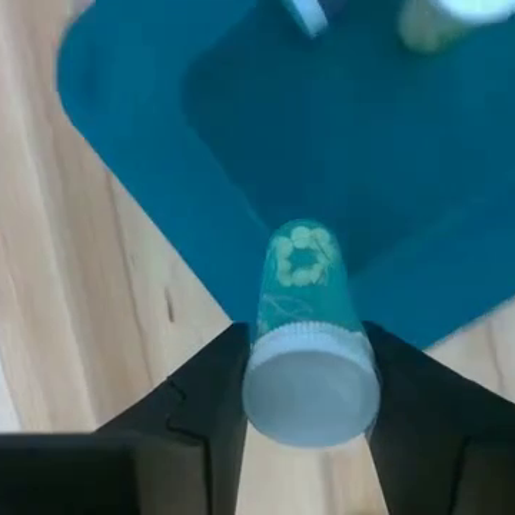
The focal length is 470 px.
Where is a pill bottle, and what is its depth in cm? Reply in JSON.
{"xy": [302, 332], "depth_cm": 8.2}
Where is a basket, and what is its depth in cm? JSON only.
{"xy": [471, 170], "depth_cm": 17.6}
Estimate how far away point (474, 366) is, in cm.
19.7
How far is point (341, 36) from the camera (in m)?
0.169
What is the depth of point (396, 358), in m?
0.084
